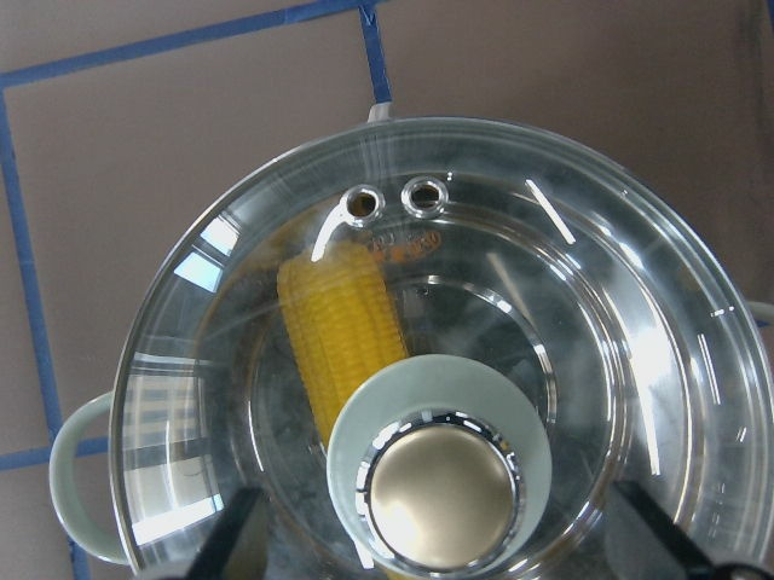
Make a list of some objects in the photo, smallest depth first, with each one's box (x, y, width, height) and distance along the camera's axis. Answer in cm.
- yellow corn cob: [277, 242, 131, 203]; 24.5 cm
- glass pot lid: [111, 118, 663, 462]; 28.6 cm

